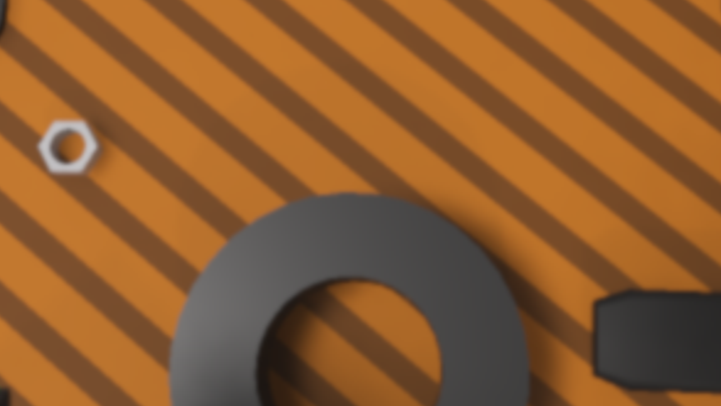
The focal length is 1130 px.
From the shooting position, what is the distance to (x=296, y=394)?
21.3 centimetres

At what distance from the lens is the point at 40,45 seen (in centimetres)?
22.4

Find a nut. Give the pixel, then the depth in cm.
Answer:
(60, 136), 21.9 cm

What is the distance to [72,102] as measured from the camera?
0.222 m

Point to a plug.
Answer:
[700, 343]

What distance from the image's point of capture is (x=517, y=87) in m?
0.218

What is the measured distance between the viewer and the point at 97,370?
216mm

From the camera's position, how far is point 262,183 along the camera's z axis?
0.717ft
